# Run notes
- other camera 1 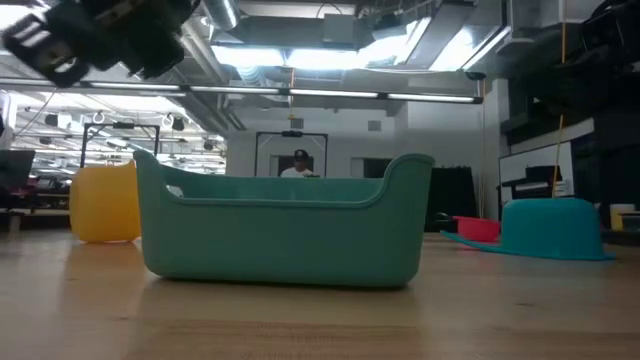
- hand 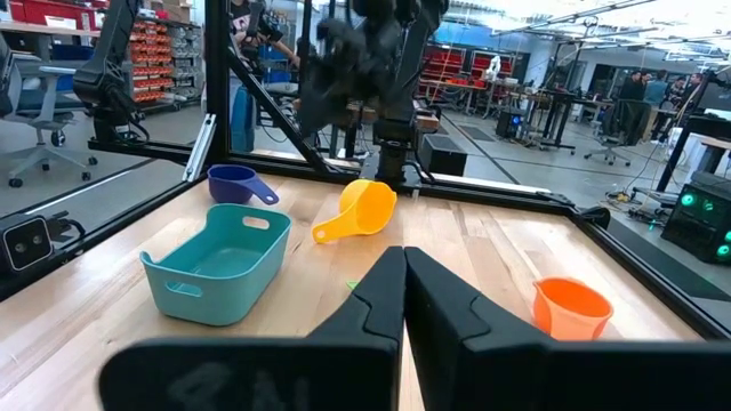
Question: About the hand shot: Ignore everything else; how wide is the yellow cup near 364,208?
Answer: 7.1 centimetres.

